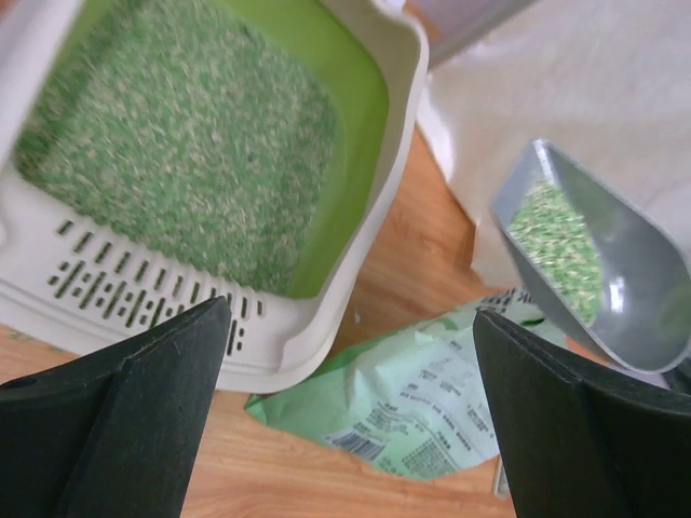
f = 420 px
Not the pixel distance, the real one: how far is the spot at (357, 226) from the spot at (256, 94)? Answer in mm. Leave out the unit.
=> 183
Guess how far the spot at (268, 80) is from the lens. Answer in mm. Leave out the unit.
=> 423
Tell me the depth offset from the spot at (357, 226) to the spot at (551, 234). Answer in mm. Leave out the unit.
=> -119
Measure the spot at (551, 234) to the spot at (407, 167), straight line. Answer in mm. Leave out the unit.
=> 364
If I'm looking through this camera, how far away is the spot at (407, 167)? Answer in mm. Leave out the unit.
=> 561
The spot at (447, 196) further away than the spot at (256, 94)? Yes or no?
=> Yes.
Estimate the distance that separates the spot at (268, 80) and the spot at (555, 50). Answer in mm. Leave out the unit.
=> 326
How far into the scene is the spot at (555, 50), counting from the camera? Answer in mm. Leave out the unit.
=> 475
